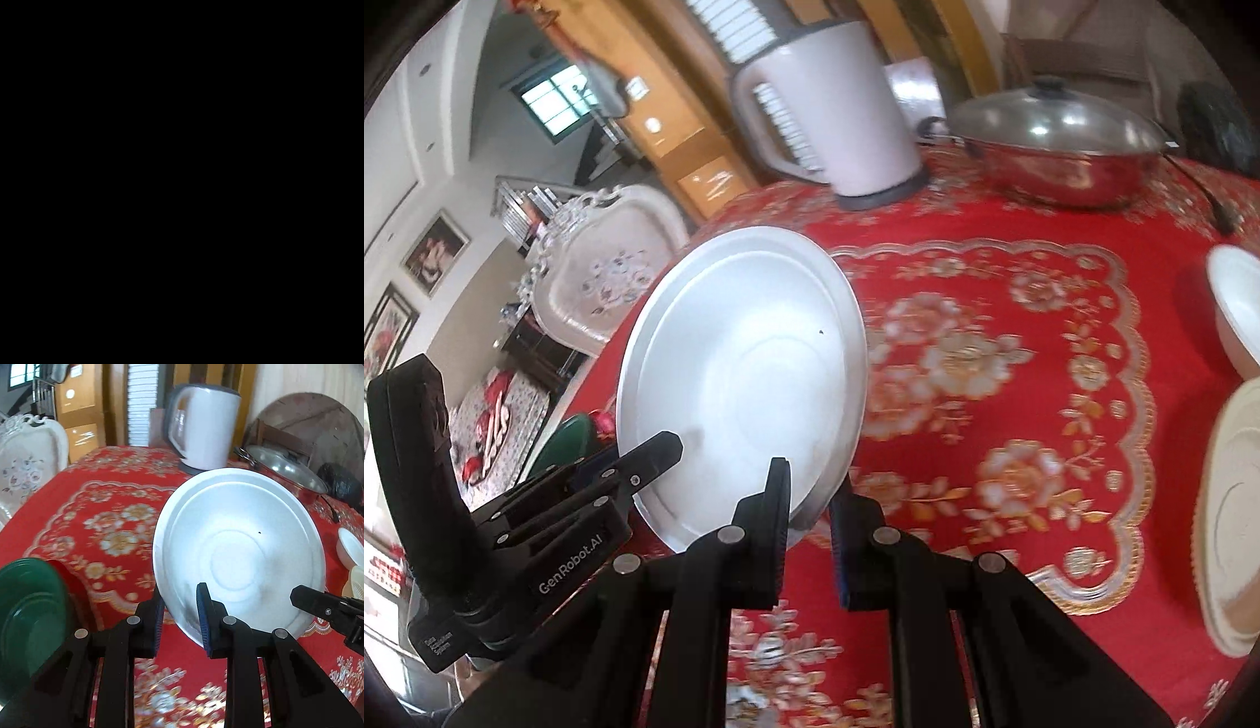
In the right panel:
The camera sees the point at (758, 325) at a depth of 17.5 cm.
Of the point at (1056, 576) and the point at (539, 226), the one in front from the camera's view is the point at (1056, 576).
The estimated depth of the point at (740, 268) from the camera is 16.5 cm.
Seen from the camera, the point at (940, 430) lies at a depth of 19.6 cm.
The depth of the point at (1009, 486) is 15.7 cm.
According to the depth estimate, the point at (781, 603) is 17.7 cm from the camera.
